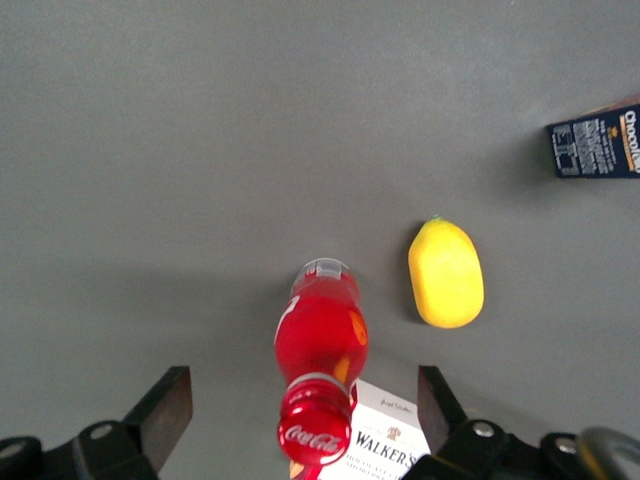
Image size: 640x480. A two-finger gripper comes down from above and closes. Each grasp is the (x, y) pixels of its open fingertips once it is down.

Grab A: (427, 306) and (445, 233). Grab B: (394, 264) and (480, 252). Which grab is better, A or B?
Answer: B

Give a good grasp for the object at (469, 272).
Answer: [[394, 276], [481, 263]]

